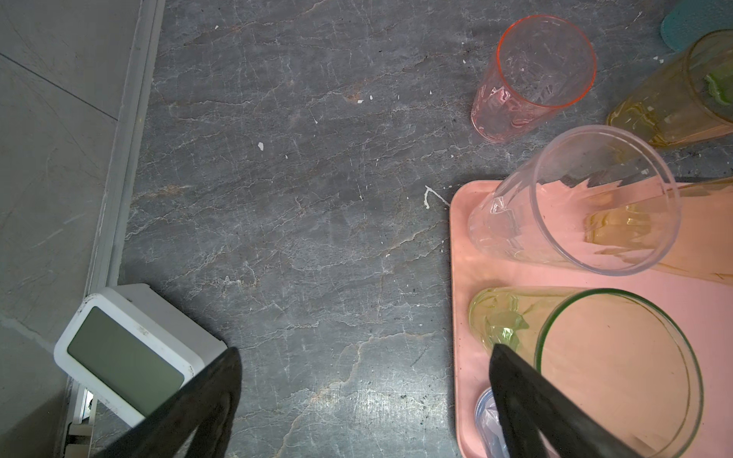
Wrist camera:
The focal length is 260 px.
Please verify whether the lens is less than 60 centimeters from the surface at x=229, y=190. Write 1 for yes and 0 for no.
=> 1
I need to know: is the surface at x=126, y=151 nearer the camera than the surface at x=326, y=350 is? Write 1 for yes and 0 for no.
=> 0
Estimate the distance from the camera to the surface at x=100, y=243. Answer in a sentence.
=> The estimated depth of the surface at x=100, y=243 from the camera is 34.5 centimeters.
